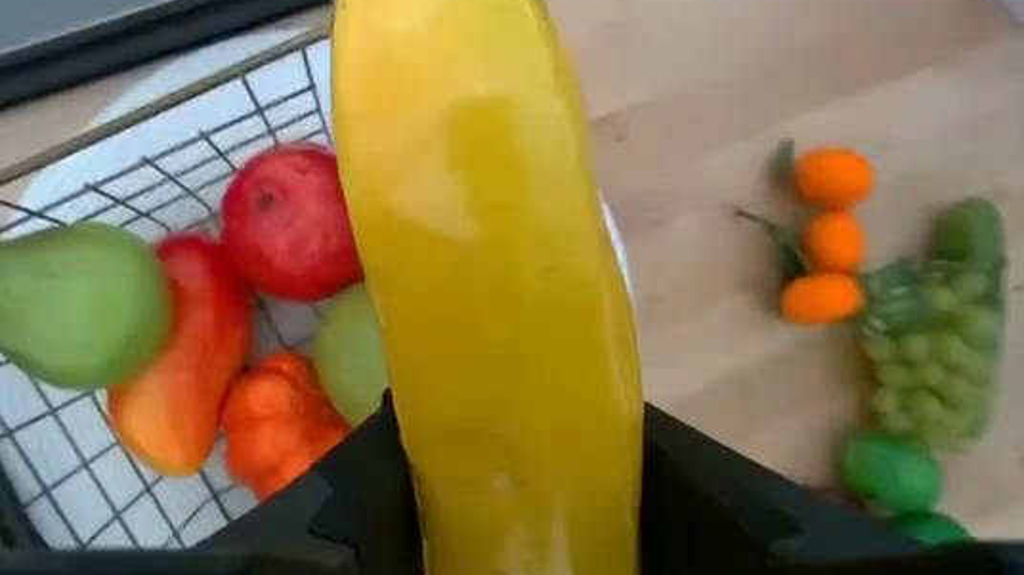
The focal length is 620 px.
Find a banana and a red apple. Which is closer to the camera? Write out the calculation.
Banana: pixel (488, 283), depth: about 7.0 cm
Red apple: pixel (291, 222), depth: about 28.0 cm
Depths: 7.0 < 28.0
Closer to the camera: banana
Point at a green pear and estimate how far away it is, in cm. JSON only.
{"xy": [48, 300], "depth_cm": 23.5}
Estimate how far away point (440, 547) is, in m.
0.08
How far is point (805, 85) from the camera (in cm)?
40.6
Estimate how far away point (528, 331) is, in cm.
7.1
